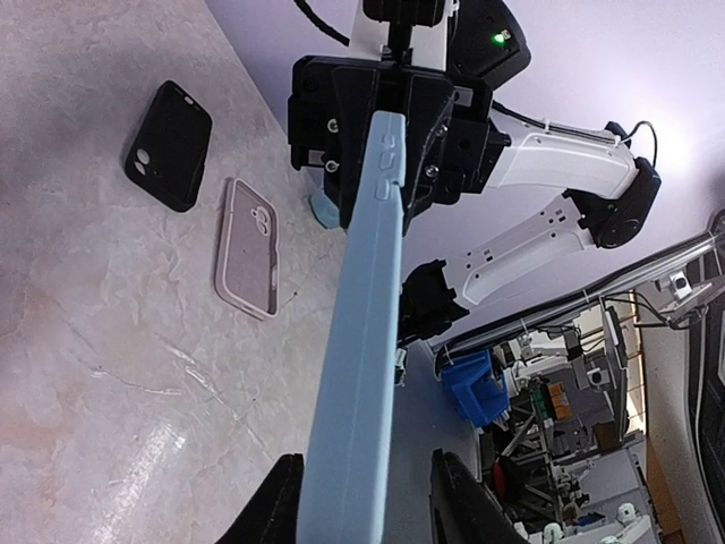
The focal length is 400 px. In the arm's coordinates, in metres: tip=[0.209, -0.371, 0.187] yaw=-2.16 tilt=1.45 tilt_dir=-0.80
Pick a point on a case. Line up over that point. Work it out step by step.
Case: at (247, 261)
Where the gripper would land: (81, 500)
Error right in the image ≈ 0.061 m
Error up in the image ≈ 0.265 m
Image right, in the arm's axes = (cos(yaw), sin(yaw)) = (cos(-2.16), sin(-2.16)) = (-0.556, -0.831)
Image up, in the arm's axes = (-sin(yaw), cos(yaw)) = (0.831, -0.556)
Move = error right × image right + error up × image up = 0.061 × (-0.556, -0.831) + 0.265 × (0.831, -0.556) = (0.186, -0.198) m
Target = tip + move = (0.209, -0.371) + (0.186, -0.198) = (0.395, -0.569) m
Distance to move = √(0.186² + (-0.198)²) = 0.272 m
Lined up before moving (within 0.02 m)? 0.272 ≥ 0.02, so no
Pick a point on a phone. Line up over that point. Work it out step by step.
Phone: at (167, 153)
Where the gripper would land: (81, 500)
Error right in the image ≈ -0.069 m (measured in the arm's xy plane; from this camera angle, the point appears right of the landing spot)
Error up in the image ≈ 0.283 m
Image right, in the arm's axes = (cos(yaw), sin(yaw)) = (cos(-2.16), sin(-2.16)) = (-0.556, -0.831)
Image up, in the arm's axes = (-sin(yaw), cos(yaw)) = (0.831, -0.556)
Move = error right × image right + error up × image up = -0.069 × (-0.556, -0.831) + 0.283 × (0.831, -0.556) = (0.274, -0.100) m
Target = tip + move = (0.209, -0.371) + (0.274, -0.100) = (0.483, -0.471) m
Distance to move = √(0.274² + (-0.100)²) = 0.292 m
Lined up before moving (within 0.02 m)? 0.292 ≥ 0.02, so no
